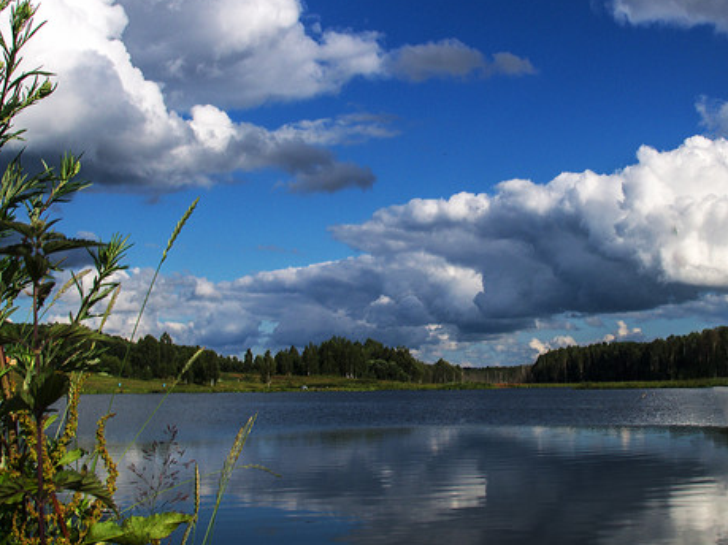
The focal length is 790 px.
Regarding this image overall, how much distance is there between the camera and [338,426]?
40496mm

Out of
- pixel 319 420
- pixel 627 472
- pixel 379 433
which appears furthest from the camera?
pixel 319 420

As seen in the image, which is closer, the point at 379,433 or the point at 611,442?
the point at 611,442

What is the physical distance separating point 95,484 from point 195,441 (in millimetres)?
28249

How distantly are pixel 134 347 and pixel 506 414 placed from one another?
172 feet

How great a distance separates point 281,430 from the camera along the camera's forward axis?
3867 centimetres

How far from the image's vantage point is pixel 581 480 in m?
16.1

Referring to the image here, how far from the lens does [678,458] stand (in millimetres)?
19309

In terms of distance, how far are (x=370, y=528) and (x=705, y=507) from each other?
16.8ft

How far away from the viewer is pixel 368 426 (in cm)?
4021

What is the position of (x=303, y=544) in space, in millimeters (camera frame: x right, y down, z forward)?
(-748, 3632, 11132)

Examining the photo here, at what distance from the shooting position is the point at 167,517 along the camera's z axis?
249cm

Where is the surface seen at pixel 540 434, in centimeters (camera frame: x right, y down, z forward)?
(691, 629, 3057)

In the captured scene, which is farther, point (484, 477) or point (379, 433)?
point (379, 433)

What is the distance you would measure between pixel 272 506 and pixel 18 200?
13006 millimetres

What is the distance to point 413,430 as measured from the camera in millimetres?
36621

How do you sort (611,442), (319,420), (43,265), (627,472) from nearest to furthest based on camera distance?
(43,265) → (627,472) → (611,442) → (319,420)

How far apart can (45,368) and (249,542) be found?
10.1 m

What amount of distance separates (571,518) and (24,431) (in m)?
11.1

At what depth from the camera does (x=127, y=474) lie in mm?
16456

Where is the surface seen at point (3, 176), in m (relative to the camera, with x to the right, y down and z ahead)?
(-0.87, -0.24, 2.06)

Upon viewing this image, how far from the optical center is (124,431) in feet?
122

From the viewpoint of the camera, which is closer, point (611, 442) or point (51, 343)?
point (51, 343)
